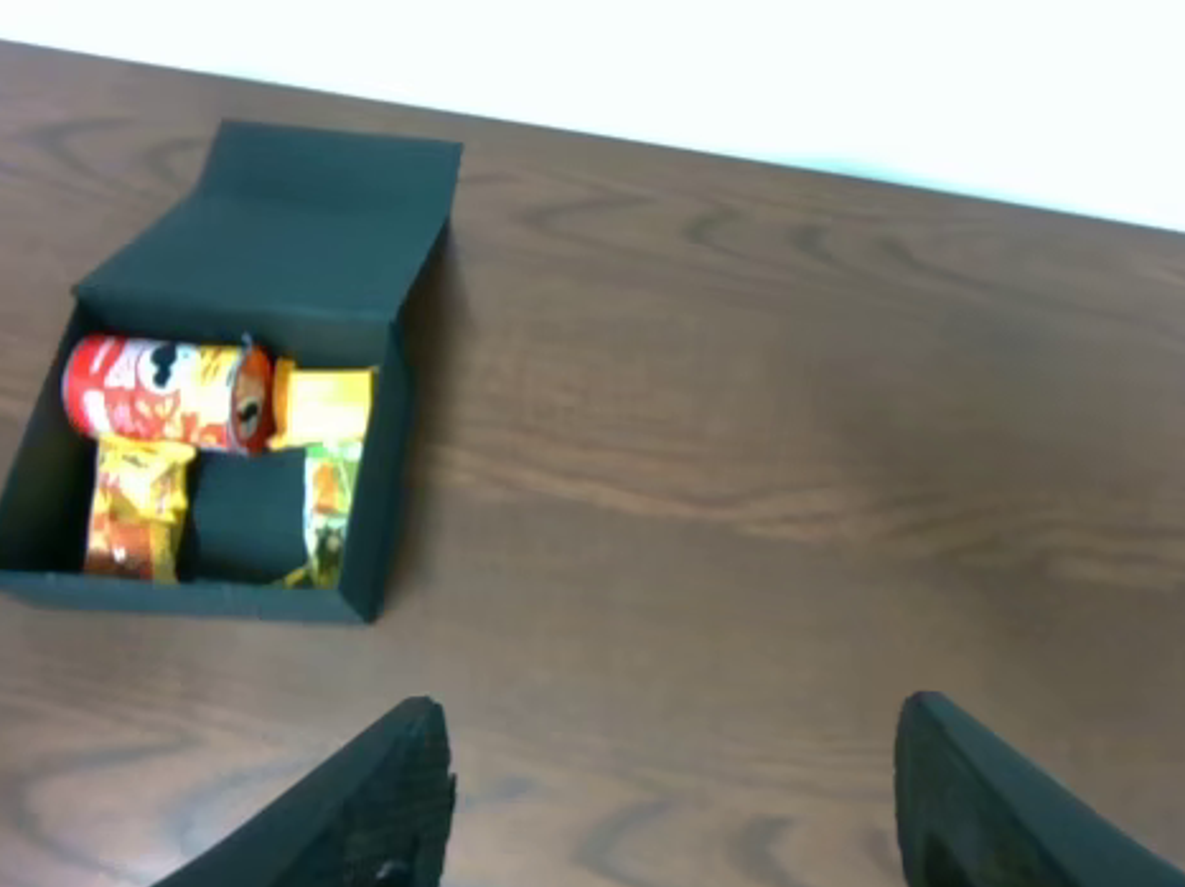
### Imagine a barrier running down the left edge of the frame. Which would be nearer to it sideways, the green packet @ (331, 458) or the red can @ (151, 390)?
the red can

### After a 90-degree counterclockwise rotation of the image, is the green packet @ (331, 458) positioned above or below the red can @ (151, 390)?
above

